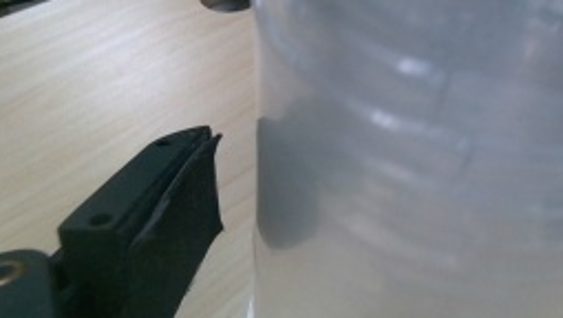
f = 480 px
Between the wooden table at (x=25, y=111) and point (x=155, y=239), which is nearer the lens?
Point (x=155, y=239).
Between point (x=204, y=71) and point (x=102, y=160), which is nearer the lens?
Point (x=102, y=160).
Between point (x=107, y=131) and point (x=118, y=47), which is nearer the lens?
Point (x=107, y=131).
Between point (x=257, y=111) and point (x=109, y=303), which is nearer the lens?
Point (x=109, y=303).
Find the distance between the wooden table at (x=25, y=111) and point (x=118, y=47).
2.8 inches.
